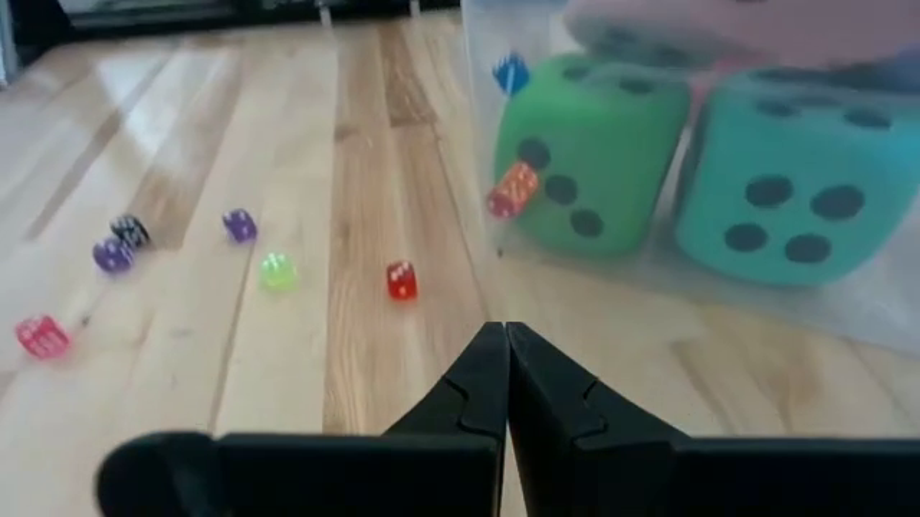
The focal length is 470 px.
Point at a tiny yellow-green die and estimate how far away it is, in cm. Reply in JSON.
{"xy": [279, 273], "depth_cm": 24.6}
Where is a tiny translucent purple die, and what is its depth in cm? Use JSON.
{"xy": [112, 256], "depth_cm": 25.6}
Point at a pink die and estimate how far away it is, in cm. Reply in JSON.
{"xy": [43, 338], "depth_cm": 21.7}
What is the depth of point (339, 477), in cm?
3.6
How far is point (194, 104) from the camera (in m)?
0.412
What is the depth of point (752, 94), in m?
0.172
